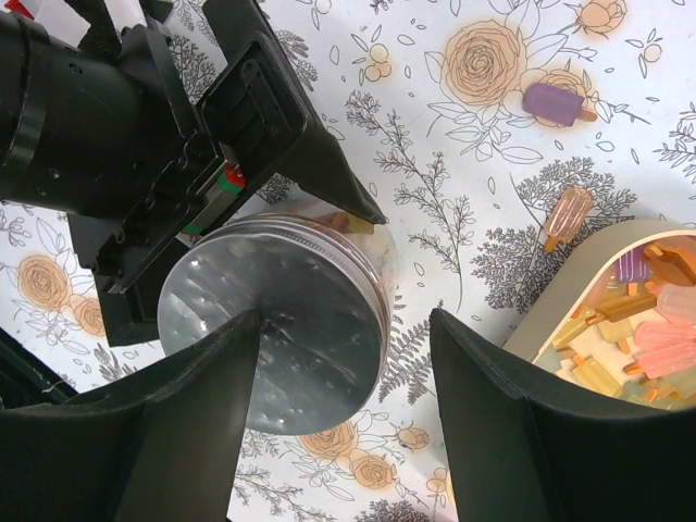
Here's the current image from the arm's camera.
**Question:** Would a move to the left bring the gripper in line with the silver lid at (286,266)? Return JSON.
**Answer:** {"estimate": true}

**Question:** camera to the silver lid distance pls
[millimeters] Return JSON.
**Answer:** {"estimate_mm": 139}

